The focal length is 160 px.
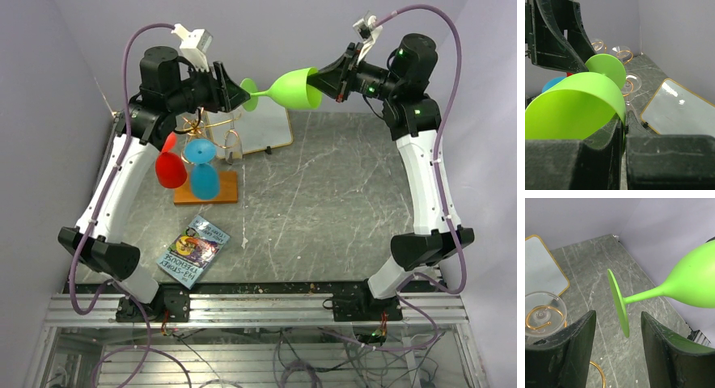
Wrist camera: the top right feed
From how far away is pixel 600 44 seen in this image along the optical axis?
48.3 cm

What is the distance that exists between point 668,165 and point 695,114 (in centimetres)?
58.9

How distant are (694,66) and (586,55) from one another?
488 mm

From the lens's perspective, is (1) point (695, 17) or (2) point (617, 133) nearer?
(2) point (617, 133)

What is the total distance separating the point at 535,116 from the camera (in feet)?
0.479

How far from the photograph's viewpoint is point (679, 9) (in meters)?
0.559

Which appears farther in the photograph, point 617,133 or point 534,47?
point 534,47

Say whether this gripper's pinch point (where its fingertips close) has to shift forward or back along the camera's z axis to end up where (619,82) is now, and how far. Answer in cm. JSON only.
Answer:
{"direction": "forward", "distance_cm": 12.3}

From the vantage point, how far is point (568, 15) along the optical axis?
0.902 ft

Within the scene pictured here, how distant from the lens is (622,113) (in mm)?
127

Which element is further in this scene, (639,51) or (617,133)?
(639,51)

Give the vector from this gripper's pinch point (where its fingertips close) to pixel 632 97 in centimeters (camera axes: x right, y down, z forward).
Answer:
(5.4, -0.2, 60.2)

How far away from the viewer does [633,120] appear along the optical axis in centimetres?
11.2

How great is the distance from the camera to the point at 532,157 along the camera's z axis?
3.2 centimetres

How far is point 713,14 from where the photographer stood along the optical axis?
442mm

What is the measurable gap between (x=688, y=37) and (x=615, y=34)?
0.414 metres

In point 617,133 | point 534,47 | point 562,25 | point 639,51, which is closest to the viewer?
point 617,133

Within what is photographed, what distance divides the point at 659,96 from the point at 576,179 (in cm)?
63.1

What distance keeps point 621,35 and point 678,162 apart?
91.1 centimetres

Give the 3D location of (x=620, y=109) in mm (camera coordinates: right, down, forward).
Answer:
(1, 12, 126)

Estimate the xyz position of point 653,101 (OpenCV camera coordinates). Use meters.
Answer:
(0.141, 0.026, 0.647)

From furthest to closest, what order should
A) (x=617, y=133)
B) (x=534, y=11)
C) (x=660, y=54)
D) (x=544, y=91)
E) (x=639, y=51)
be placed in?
(x=639, y=51) > (x=660, y=54) > (x=544, y=91) > (x=534, y=11) > (x=617, y=133)

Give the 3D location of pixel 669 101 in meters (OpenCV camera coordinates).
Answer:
(0.199, 0.026, 0.611)

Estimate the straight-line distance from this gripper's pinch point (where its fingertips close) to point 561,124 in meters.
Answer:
0.073

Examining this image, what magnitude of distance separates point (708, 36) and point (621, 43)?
515 millimetres

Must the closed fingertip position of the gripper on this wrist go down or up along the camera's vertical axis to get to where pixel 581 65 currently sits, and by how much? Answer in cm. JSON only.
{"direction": "up", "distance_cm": 6.2}

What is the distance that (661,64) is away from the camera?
33.58 inches
